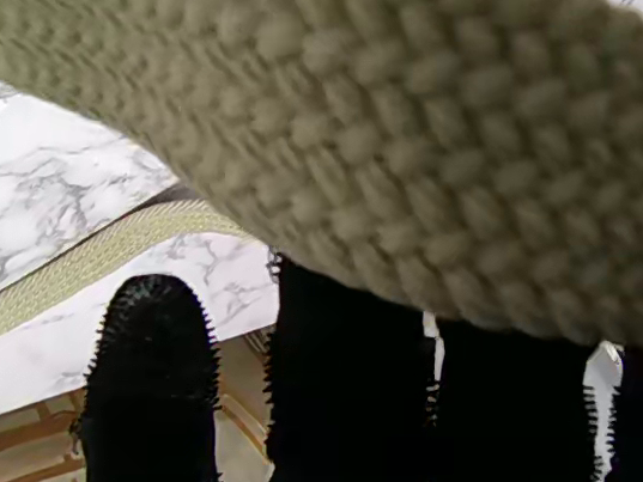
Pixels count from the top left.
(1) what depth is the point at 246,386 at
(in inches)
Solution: 34.3 inches.
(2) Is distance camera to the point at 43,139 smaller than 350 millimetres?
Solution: Yes.
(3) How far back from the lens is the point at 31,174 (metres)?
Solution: 0.284 metres.
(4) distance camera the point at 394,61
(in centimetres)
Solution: 6.8 centimetres.
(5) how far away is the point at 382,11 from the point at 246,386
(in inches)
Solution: 32.9 inches.
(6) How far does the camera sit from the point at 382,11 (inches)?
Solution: 2.7 inches.
